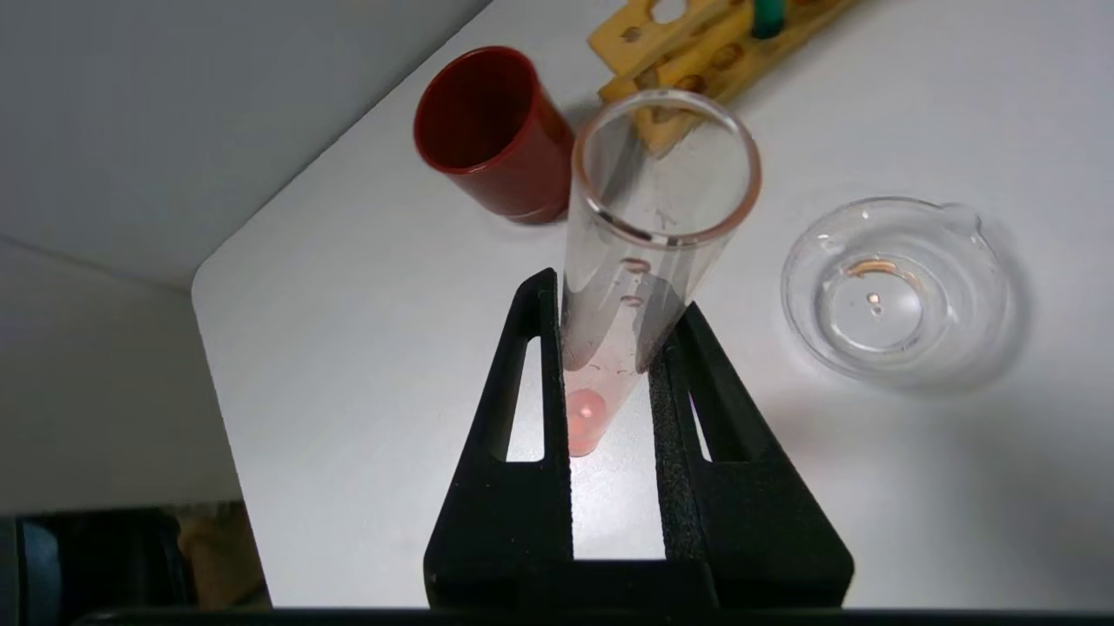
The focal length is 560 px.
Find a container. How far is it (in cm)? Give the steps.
Pixel: (957, 348)
Opposite edges: (903, 197), (903, 387)
Size in pixels = 387 - 197 = 190 px
True size ≈ 9.9 cm
Distance = focal length * true size / size in pixels = 560 * 9.9 / 190 = 29.2 cm
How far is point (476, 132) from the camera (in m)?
0.371
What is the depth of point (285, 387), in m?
0.448
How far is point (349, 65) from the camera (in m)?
0.458
